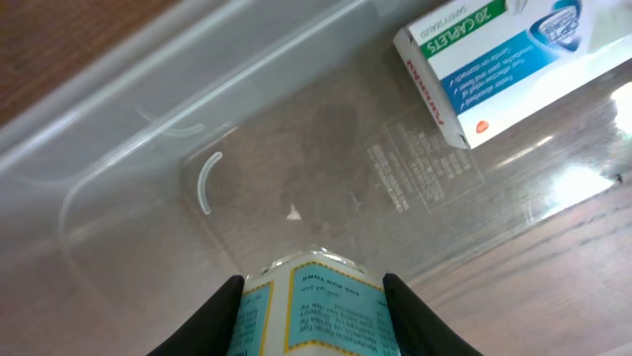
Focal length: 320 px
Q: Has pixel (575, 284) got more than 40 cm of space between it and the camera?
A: no
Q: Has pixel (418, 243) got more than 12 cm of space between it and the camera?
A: yes
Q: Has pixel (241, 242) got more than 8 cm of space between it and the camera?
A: yes
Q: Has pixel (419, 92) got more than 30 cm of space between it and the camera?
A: no
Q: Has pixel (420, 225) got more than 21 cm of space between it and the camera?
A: no
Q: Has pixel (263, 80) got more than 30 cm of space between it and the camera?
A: no
